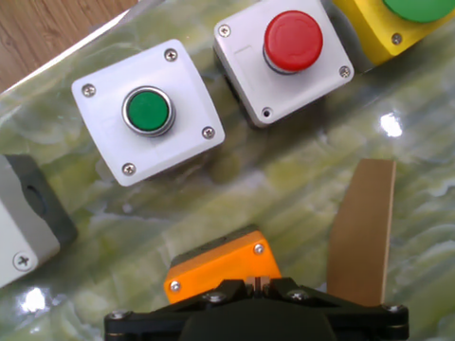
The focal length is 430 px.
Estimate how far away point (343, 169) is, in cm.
35.1
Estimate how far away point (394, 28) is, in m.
0.284
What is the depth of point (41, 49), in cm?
113.4
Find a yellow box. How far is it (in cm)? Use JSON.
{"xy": [378, 24], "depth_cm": 28.3}
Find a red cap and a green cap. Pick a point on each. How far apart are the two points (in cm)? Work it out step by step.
Red cap: pixel (294, 33), depth ≈ 24.6 cm
Green cap: pixel (146, 105), depth ≈ 24.6 cm
Difference across the image ≈ 9.4 cm
Depth difference = 24.6 − 24.6 = 0.0 cm
Total distance = √(difference across the image² + depth difference²) = √(9.4² + 0.0²) = 9.4 cm
